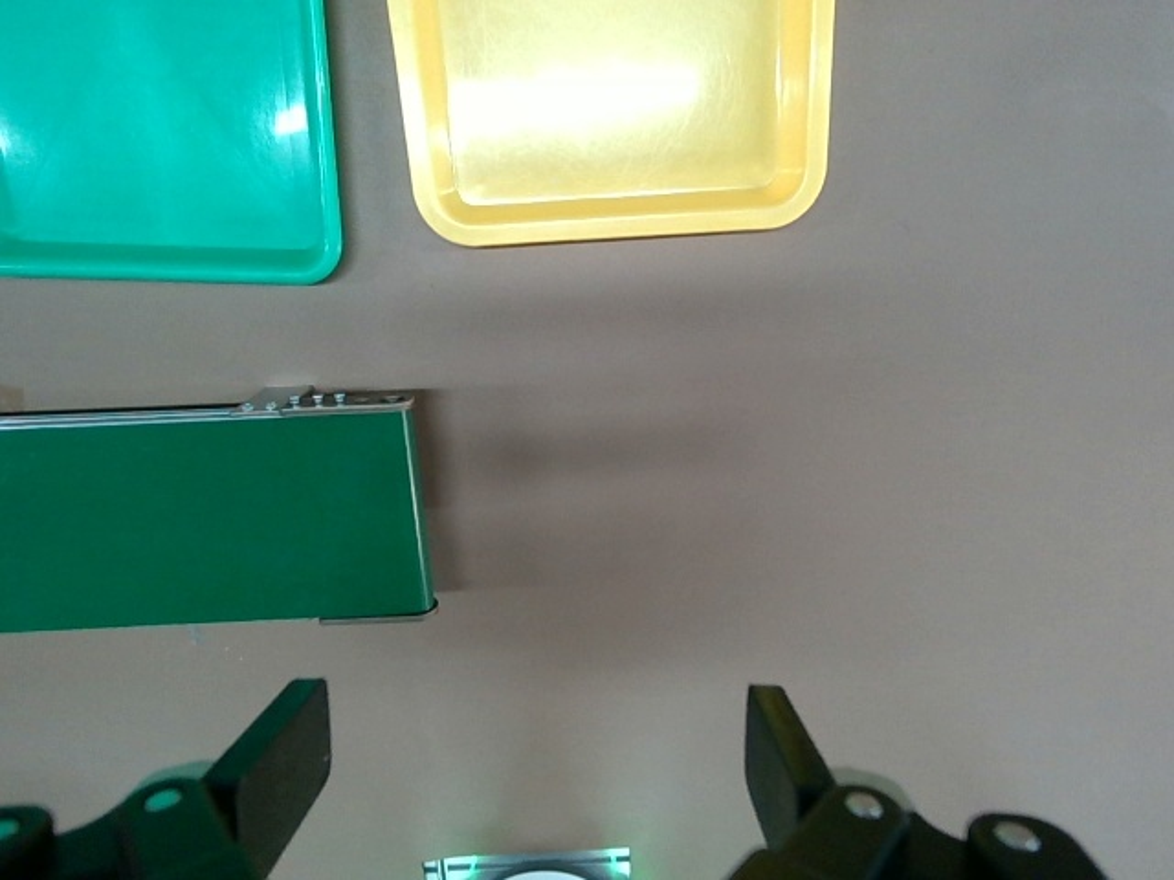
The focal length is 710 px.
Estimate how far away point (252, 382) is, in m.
0.51
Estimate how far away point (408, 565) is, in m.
0.49
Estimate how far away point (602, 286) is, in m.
0.50
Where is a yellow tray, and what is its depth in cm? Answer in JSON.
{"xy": [564, 120], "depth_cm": 46.1}
